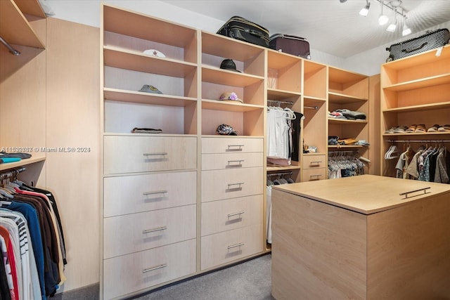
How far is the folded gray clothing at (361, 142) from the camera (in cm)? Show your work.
Endpoints: (354, 143), (369, 143)
Actual span ≈ 22.7 cm
Span in pixels = 369 - 354 = 15 px
Focal length ≈ 220 px
Depth = focal length · actual span / span in pixels = 220 · 22.7 / 15 = 332.9 cm
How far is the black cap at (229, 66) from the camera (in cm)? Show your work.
Endpoints: (219, 67), (241, 72)
Actual span ≈ 21.9 cm
Span in pixels = √((241 - 219)² + (72 - 67)²) = 23 px
Depth = focal length · actual span / span in pixels = 220 · 21.9 / 23 = 209.5 cm
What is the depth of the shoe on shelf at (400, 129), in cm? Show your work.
Endpoints: (394, 129), (406, 129)
Actual span ≈ 15.8 cm
Span in pixels = 406 - 394 = 12 px
Depth = focal length · actual span / span in pixels = 220 · 15.8 / 12 = 289.7 cm
